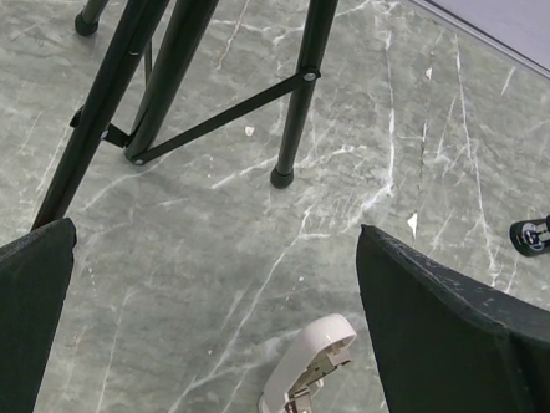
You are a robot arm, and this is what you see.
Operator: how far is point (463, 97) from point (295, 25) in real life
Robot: 216 millimeters.
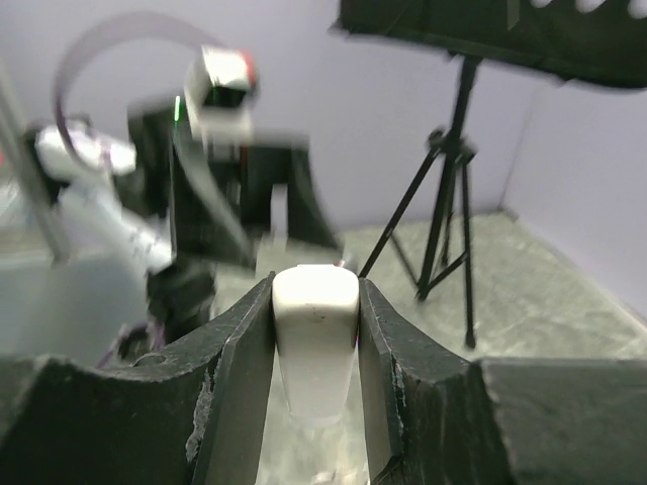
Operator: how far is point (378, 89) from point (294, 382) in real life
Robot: 728 millimeters.
